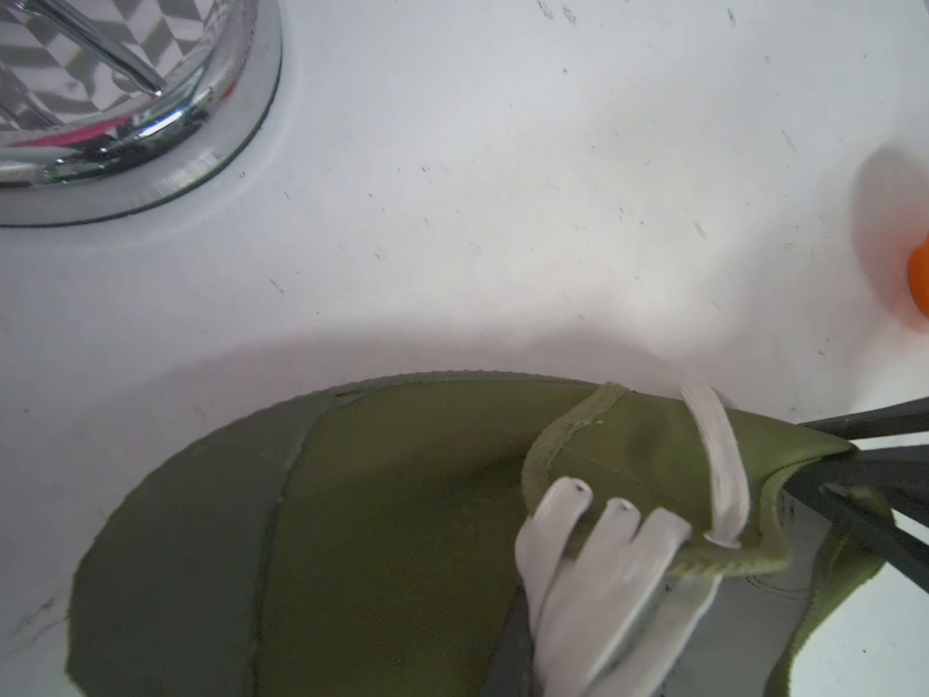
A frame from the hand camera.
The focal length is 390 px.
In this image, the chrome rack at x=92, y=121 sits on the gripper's left.
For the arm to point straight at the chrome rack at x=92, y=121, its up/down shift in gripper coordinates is 9.7 cm up.
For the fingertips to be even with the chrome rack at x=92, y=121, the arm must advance 7.8 cm.
